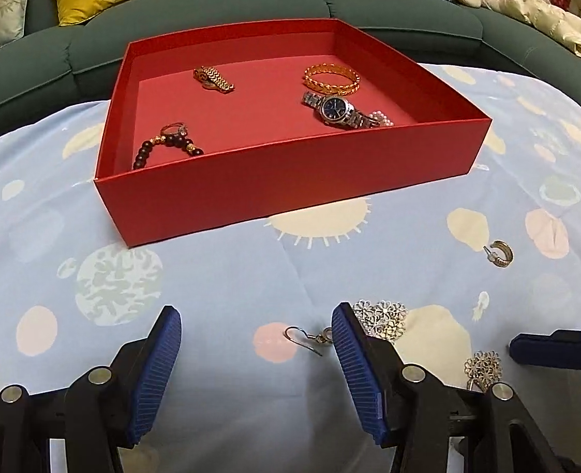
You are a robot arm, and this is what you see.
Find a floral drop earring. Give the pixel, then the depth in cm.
(381,317), 14.4 centimetres
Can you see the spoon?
no
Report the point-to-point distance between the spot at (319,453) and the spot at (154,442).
6.6 centimetres
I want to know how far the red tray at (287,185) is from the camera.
16.6 centimetres
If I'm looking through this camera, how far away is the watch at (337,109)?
23.8 centimetres
